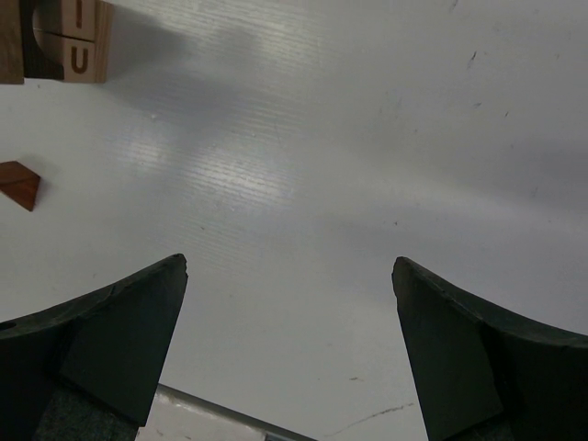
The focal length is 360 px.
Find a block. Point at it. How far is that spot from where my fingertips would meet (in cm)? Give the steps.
Where the fingertips would meet: at (288, 263), depth ~ 14.9 cm
Block: at (19, 181), depth ~ 31.9 cm
Ahead = object depth - fingertip depth = 31.9 - 14.9 = 17.0 cm
Right of the fingertips ~ -24.6 cm
Down from the fingertips ~ -5.2 cm
Straight-line distance = sqrt(ahead**2 + right**2 + down**2) = sqrt(17.0**2 + (-24.6)**2 + (-5.2)**2) = 30.4 cm
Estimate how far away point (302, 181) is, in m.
0.284
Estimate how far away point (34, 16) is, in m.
0.220
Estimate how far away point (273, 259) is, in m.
0.312
